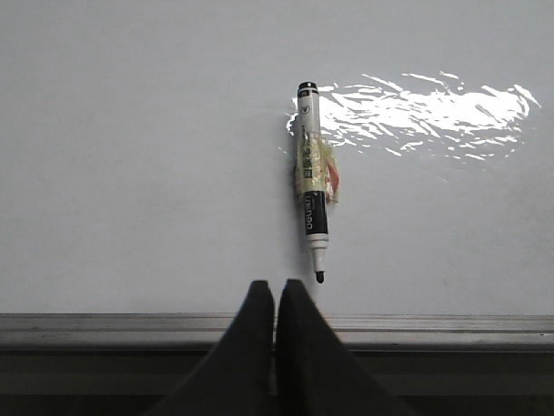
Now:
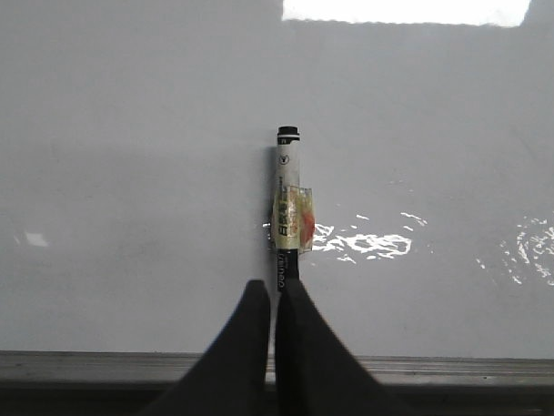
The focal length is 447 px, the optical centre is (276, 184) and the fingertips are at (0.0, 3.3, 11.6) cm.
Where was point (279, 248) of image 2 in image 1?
[305, 191]
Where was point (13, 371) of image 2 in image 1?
[27, 335]
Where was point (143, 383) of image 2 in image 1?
[165, 345]
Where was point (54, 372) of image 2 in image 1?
[70, 335]
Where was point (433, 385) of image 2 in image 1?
[485, 343]
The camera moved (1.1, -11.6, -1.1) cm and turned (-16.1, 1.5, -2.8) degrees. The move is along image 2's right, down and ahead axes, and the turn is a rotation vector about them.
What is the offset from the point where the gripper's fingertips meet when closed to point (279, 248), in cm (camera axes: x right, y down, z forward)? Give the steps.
Same point in image 1: (305, 191)
Lens distortion: small
With the camera's turn undone = (305, 191) rotated by (16.1, -1.5, 2.8) degrees = (297, 64)
Disparity in y = 64 − 248 = -184 px
Pixels from centre = 64 − 184 = -120 px
Depth = (focal length × move down − pixels from centre × move ahead) ÷ disparity = (447 × (-11.6) − (-120) × (-1.1)) ÷ (-184) = (-5185.2 − 132) ÷ (-184) = -5317.2 ÷ (-184) = 28.9 cm
Right of the camera = (x − centre x) × depth ÷ focal length = (279 − 276) × 28.9 ÷ 447 = 0.2 cm
Down from the camera = (y − centre y) × depth ÷ focal length = (248 − 184) × 28.9 ÷ 447 = 4.1 cm
Offset = (right, down, depth) − fingertips = (0.2, 4.1, 28.9) − (0.0, 3.3, 11.6) = (0.2, 0.8, 17.3) cm
Between the fingers? no
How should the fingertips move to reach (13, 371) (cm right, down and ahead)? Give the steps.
Same point in image 1: (27, 335)
Lens distortion: small
With the camera's turn undone = (27, 335) rotated by (16.1, -1.5, 2.8) degrees = (20, 193)
Disparity in y = 193 − 371 = -178 px
Pixels from centre = 193 − 184 = 9 px
Depth = (focal length × move down − pixels from centre × move ahead) ÷ disparity = (447 × (-11.6) − 9 × (-1.1)) ÷ (-178) = (-5185.2 − (-9.9)) ÷ (-178) = -5175.3 ÷ (-178) = 29.1 cm
Right of the camera ≈ -16.9 cm
Down from the camera ≈ 12.0 cm
Offset = (right, down, depth) − fingertips = (-16.9, 12.0, 29.1) − (0.0, 3.3, 11.6) = (-16.9, 8.7, 17.5) cm
Between the fingers? no
